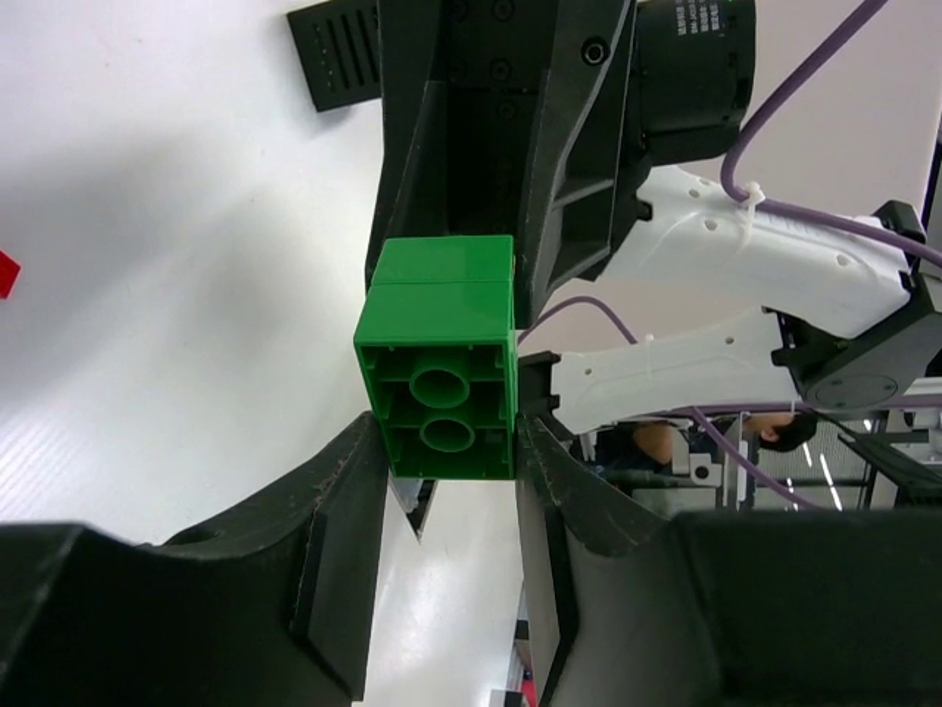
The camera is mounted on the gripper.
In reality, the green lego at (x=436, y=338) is 3.3 centimeters wide.
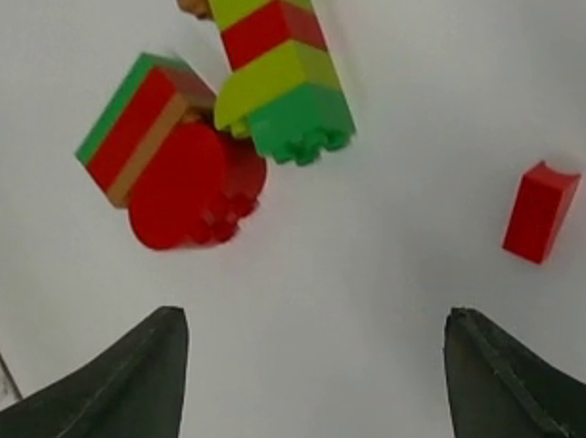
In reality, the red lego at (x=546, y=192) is 1.7 centimeters wide.
